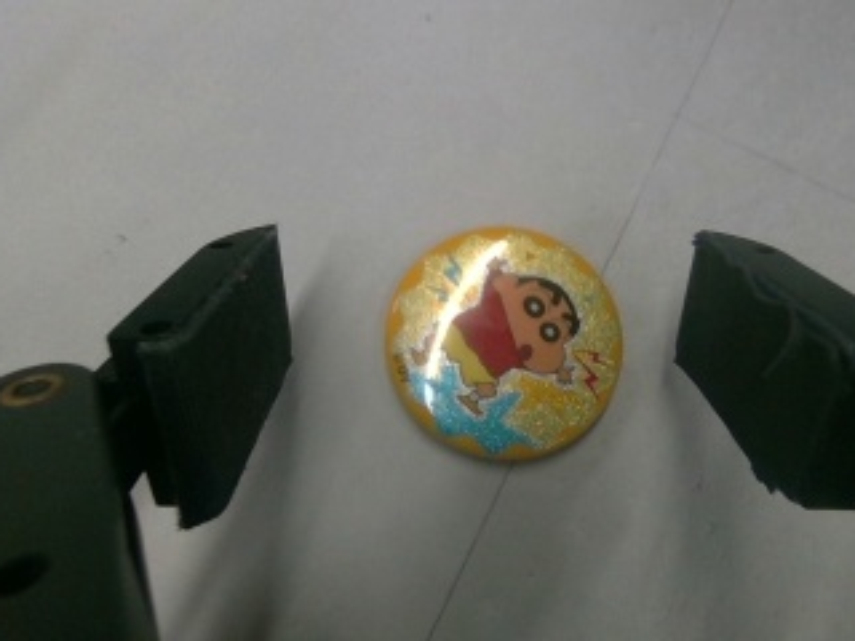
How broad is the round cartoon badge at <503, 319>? 0.043 meters
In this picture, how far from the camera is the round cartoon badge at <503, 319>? 0.106 meters
